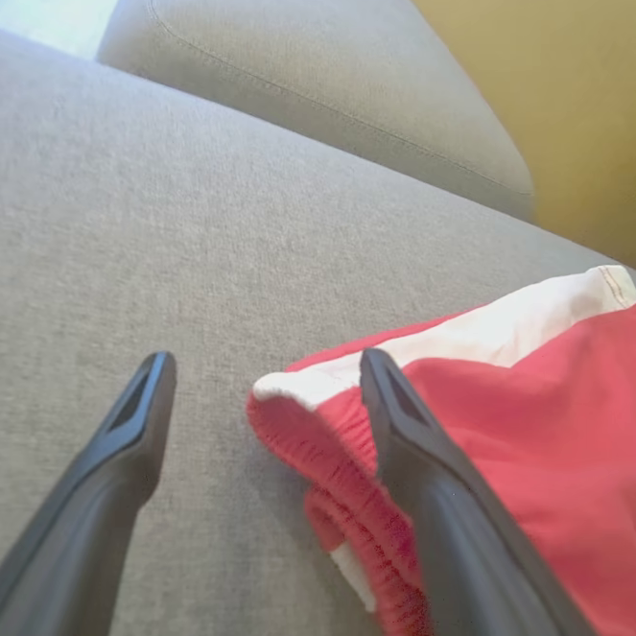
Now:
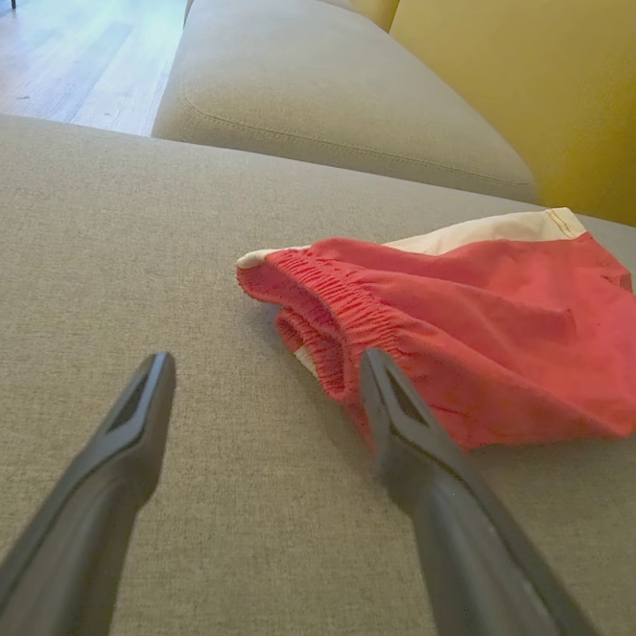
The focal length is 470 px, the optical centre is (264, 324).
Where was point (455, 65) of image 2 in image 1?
[460, 32]
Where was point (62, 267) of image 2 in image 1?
out of view
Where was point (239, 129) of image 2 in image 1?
[220, 68]
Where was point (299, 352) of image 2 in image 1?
[338, 553]
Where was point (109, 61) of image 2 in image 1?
out of view
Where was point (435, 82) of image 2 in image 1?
[441, 50]
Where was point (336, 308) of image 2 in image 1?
hidden
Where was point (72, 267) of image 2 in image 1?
out of view
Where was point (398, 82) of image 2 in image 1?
[406, 42]
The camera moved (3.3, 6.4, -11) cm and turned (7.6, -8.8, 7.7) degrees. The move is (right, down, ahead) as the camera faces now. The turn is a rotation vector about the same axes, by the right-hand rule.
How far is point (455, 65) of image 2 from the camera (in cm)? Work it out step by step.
Same point in image 1: (460, 32)
Lens distortion: small
Corrected for the turn = (460, 32) rotated by (-7.6, 8.8, -7.7) degrees = (494, 68)
Parallax in x = 494 - 455 = 39 px
Pixels from centre = 494 - 264 = 230 px
Depth = (focal length * move right - pixels from centre * move ahead) / parallax = (470 * 3.3 - 230 * (-11)) / 39 = (1551 - (-2530)) / 39 = 4081 / 39 = 104.6 cm
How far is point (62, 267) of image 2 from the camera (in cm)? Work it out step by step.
Same point in image 1: out of view, so can't triangulate
Depth by eye ~ 24.5 cm
